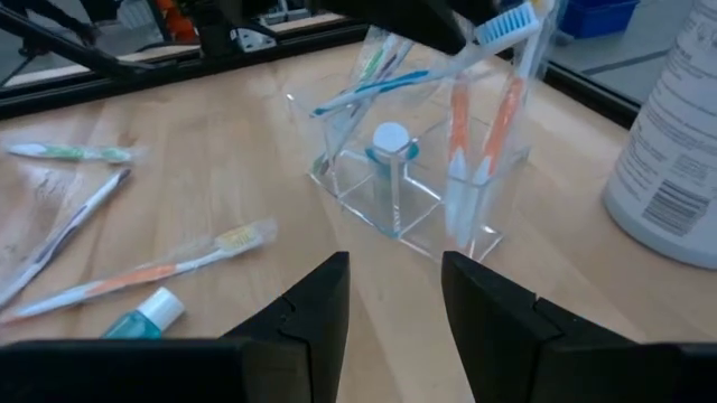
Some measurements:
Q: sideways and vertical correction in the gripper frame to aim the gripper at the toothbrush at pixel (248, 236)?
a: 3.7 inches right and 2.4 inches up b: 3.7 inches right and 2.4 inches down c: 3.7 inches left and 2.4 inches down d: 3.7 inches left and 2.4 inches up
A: c
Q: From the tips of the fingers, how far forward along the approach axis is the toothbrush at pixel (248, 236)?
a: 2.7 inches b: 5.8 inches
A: b
